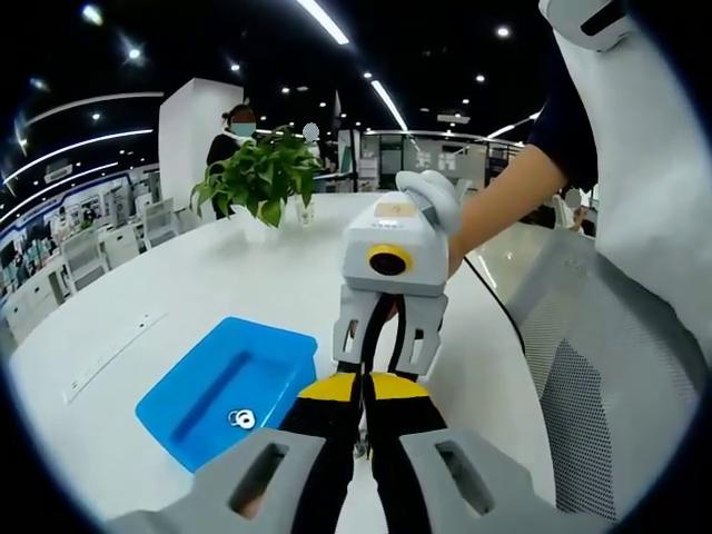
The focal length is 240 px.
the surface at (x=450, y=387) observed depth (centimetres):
21
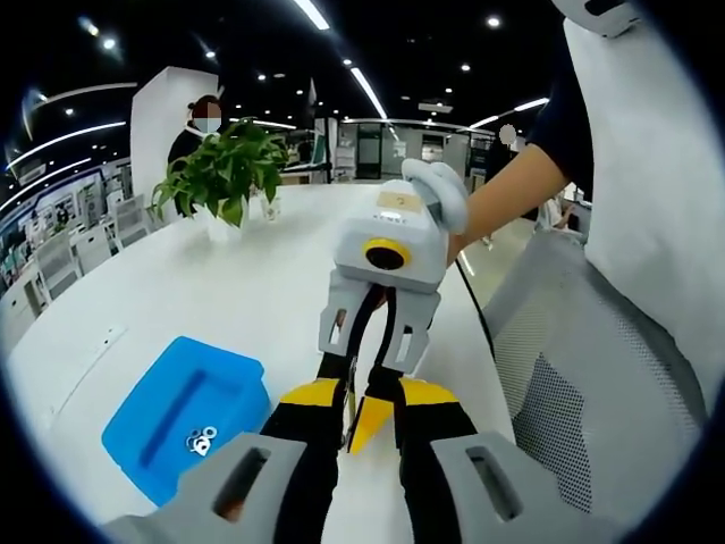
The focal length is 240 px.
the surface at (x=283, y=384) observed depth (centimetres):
23
